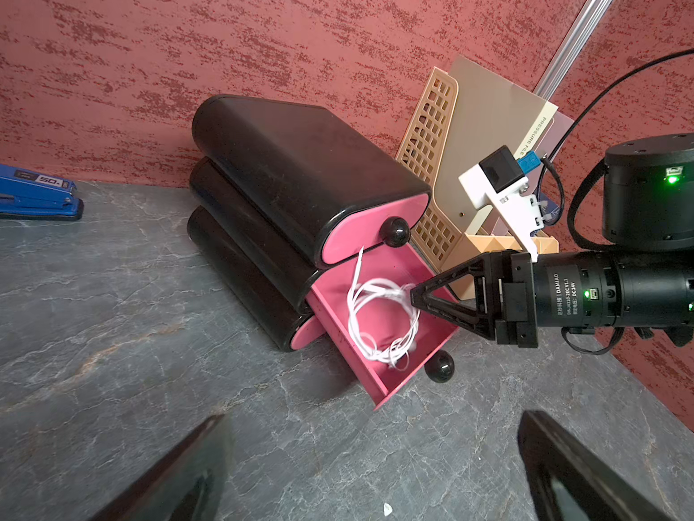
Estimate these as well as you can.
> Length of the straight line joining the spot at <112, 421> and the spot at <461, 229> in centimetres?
50.1 centimeters
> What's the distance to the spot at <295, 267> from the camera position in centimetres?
28.0 centimeters
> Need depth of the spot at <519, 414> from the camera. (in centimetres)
38.9 centimeters
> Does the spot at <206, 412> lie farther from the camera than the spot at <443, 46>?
no
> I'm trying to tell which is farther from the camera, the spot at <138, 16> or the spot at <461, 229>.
the spot at <461, 229>
